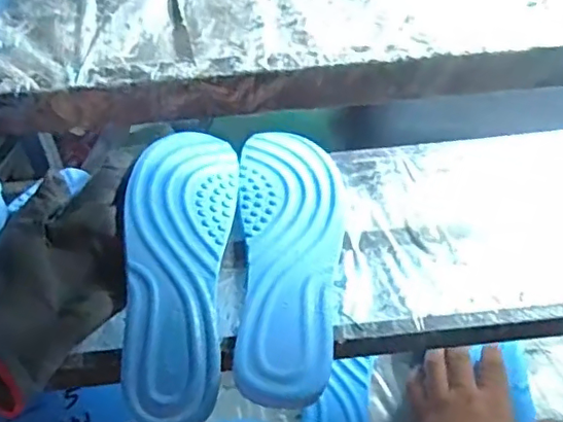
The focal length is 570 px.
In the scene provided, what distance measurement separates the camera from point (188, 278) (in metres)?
0.400

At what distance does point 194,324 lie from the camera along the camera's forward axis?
0.374m

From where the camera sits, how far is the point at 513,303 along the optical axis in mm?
395

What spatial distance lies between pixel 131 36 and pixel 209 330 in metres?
0.199

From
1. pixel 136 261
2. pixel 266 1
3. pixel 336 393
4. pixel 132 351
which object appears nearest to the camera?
pixel 266 1

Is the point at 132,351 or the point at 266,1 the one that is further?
the point at 132,351

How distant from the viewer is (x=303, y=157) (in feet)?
1.635

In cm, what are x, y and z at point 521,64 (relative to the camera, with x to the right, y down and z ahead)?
(9.6, -5.8, 24.0)

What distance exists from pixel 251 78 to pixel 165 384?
20.9cm

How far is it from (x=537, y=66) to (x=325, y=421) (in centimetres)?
35.9

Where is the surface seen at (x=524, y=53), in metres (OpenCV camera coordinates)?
(0.096, -0.062, 0.238)

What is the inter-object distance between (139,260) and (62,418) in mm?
203

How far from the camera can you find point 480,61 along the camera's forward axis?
23.7cm

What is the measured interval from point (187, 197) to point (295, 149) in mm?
112

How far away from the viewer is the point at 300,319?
0.376 metres

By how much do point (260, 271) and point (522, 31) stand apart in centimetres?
23.3

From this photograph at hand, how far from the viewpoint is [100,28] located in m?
0.250

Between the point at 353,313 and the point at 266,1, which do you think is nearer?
the point at 266,1

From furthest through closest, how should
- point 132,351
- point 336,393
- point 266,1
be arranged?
1. point 336,393
2. point 132,351
3. point 266,1

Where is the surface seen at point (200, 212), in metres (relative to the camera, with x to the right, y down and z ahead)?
(-0.063, 0.002, 0.440)

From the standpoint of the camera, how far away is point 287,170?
48.8cm

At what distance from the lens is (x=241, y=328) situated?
0.374 m

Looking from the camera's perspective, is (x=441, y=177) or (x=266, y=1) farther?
(x=441, y=177)
